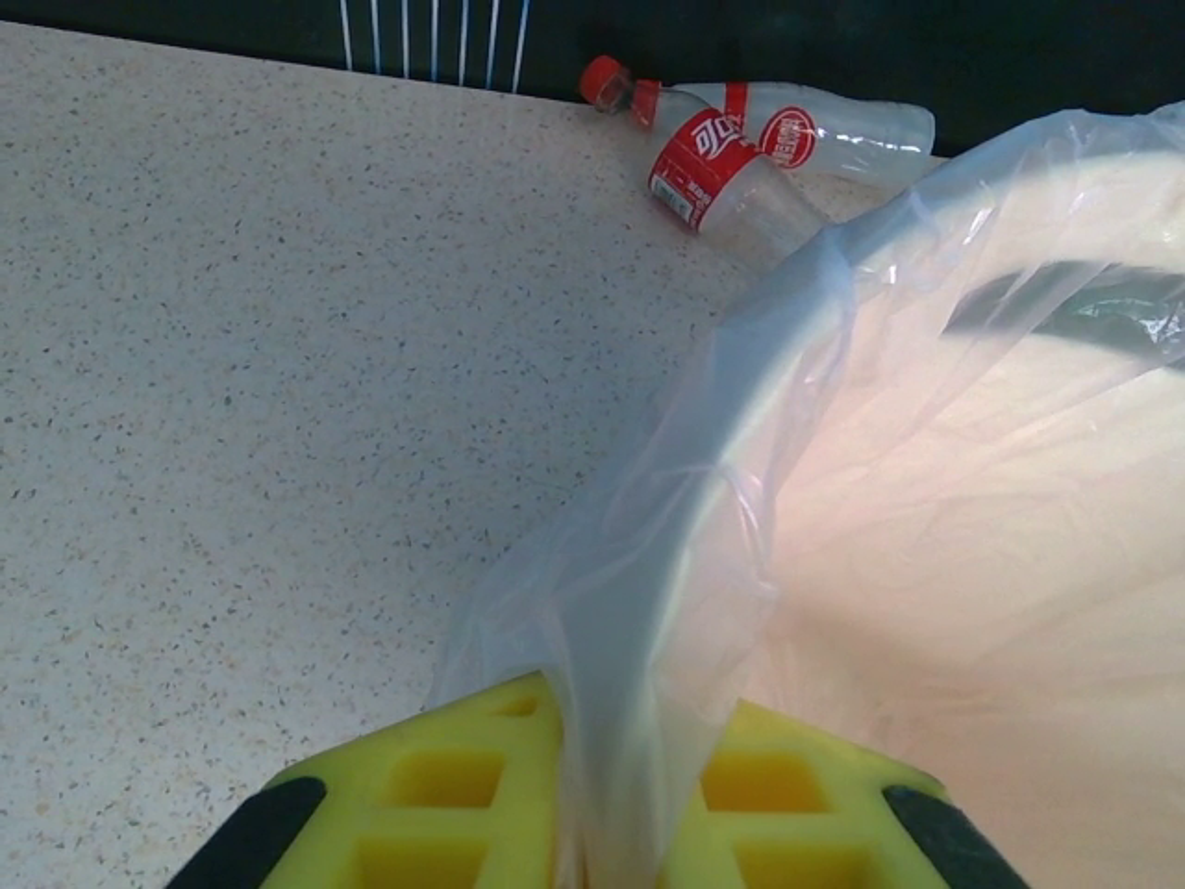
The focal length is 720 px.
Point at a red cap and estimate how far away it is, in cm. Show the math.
Pixel: (602, 69)
Endpoints: (591, 102), (612, 59)
Size in the image = √((612 - 591)² + (102 - 59)²) = 48 px
Real size ≈ 3.0 cm
Depth = focal length × real size / size in the image = 720 × 3.0 / 48 = 45.0 cm
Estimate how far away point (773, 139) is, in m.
0.481
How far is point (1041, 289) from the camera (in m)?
0.137
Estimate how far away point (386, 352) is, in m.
0.404
